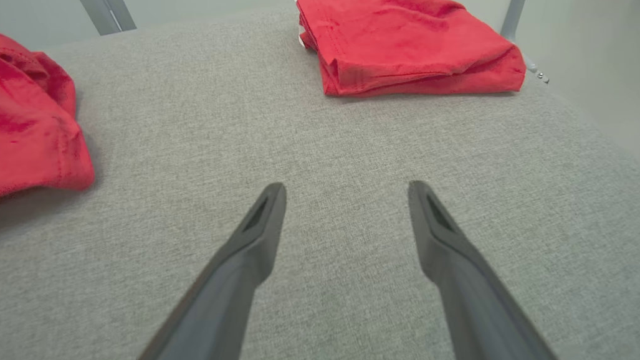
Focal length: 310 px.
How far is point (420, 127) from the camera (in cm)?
22.0
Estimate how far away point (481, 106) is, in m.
0.239
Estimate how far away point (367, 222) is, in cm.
17.3
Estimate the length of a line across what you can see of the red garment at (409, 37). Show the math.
Physical size ≈ 17.2 cm
Edge pixels: (302, 41), (499, 35)
Size in pixels = sqrt((499 - 302)^2 + (41 - 35)^2) = 197 px
